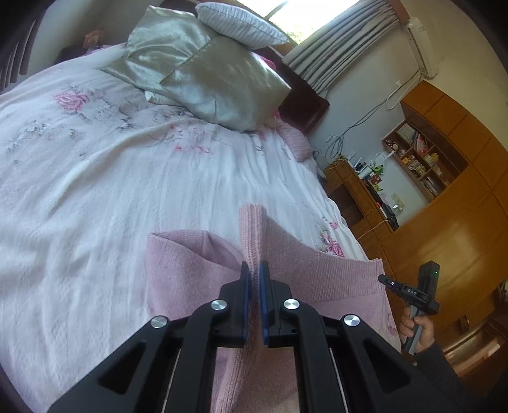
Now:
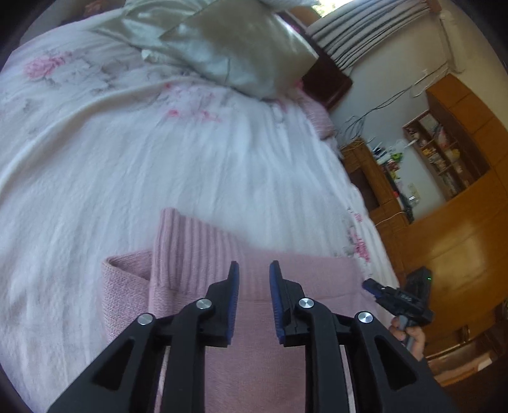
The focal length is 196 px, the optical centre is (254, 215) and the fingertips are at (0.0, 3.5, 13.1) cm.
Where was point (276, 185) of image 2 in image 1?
[255, 198]
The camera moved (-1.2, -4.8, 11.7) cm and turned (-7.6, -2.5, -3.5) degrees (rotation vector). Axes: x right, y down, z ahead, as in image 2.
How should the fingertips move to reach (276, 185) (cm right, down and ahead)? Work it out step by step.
Match in image 1: (255, 198)
Lens distortion: small
Corrected for the turn = (255, 198) rotated by (7.6, 2.5, 3.5) degrees = (266, 172)
Parallax in y = 172 - 185 = -13 px
Pixels from centre = 172 - 215 = -43 px
Depth = (focal length · move down - pixels from centre · move ahead) / parallax = (196 · (-4.8) - (-43) · 11.7) / (-13) = (-940.8 - (-503.1)) / (-13) = -437.7 / (-13) = 33.7 cm
Right of the camera ≈ 3.9 cm
Down from the camera ≈ -5.3 cm
From the fingertips = (right, down, depth) - fingertips = (3.9, -5.3, 33.7) - (0.0, 3.5, 13.1) = (3.9, -8.8, 20.6) cm
Would the fingertips close on that exact spot? no
